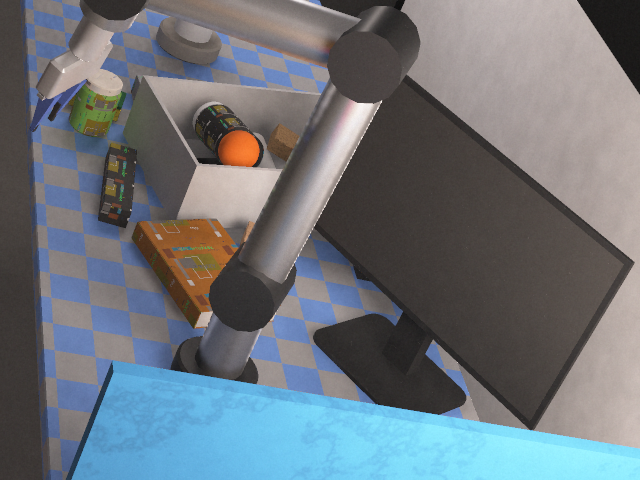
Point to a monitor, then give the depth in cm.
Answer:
[461,265], 219.3 cm

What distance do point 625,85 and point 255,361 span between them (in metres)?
0.79

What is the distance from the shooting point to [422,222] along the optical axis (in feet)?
7.32

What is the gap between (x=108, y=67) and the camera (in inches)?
109.24

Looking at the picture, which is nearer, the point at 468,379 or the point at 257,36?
the point at 257,36

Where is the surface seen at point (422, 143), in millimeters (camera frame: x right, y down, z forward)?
(151, -142, 2206)

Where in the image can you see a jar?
(96, 104)

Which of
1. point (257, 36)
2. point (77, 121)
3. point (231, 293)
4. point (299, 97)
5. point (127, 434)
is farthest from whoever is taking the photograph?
point (299, 97)

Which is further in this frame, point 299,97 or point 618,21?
point 618,21

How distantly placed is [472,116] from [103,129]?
2.648 ft

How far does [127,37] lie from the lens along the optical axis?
2899 mm

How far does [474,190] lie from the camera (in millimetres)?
2155

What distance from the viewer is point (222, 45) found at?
119.01 inches

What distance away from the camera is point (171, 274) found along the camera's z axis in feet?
7.45

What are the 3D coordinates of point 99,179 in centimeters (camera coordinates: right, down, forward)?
(-36.1, -9.9, 246.0)

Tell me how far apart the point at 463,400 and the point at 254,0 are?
792 mm

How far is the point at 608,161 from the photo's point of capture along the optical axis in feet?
8.15

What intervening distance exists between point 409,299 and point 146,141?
21.99 inches

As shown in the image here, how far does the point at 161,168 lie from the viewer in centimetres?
247.4
